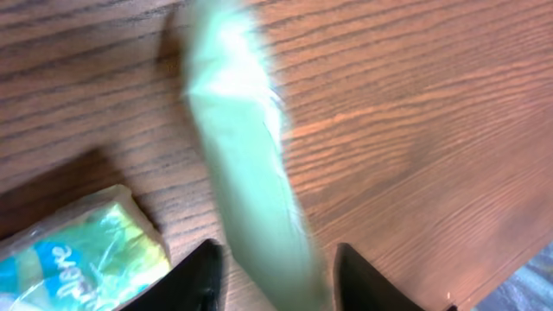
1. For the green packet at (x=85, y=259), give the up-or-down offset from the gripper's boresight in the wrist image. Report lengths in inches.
0.8 inches down
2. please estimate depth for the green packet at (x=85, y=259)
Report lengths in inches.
approximately 4.7 inches
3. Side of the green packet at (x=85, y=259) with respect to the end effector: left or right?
left
